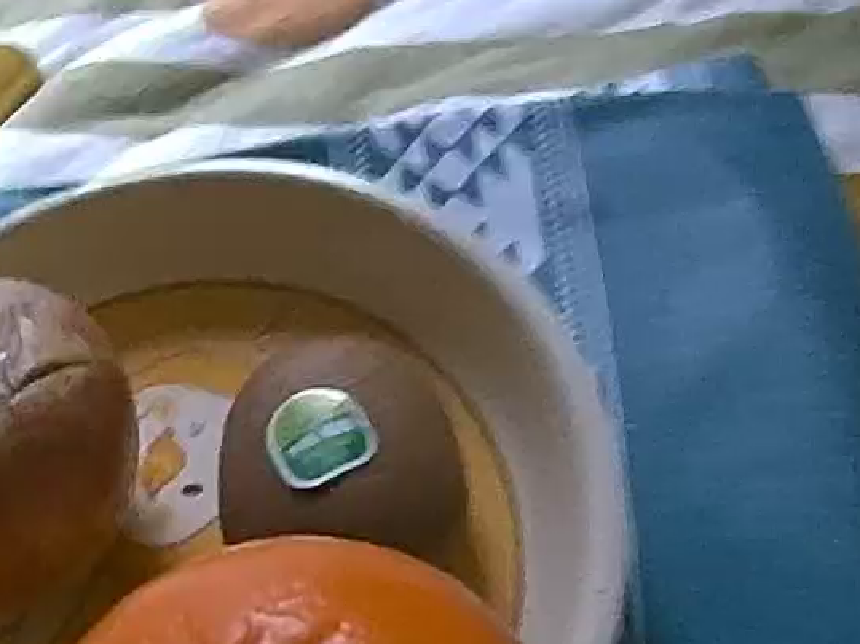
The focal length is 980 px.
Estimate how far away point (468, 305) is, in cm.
21.0
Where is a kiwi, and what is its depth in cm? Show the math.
Pixel: (385, 479)
Edge pixels: (224, 433), (459, 453)
Apparent size = sqrt((459 - 224)^2 + (453 - 433)^2) = 236 px
True size: about 4.5 cm
Depth = focal length * true size / apparent size = 980 * 4.5 / 236 = 18.7 cm
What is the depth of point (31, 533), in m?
0.18
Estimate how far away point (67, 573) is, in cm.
19.3
